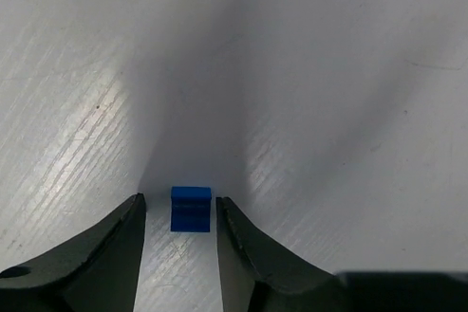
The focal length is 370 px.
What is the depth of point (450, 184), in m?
0.15
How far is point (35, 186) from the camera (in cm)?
14.8
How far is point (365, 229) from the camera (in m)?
0.16
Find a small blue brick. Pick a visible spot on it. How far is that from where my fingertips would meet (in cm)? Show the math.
Where the fingertips would meet: pixel (179, 202), depth ≈ 14.9 cm
Small blue brick: pixel (190, 211), depth ≈ 14.8 cm
Forward = object depth - fingertip depth = 14.8 - 14.9 = -0.1 cm
Right of the fingertips ≈ 0.4 cm
Down from the fingertips ≈ 0.4 cm
Distance = √(forward² + right² + down²) = √((-0.1)² + 0.4² + 0.4²) = 0.6 cm
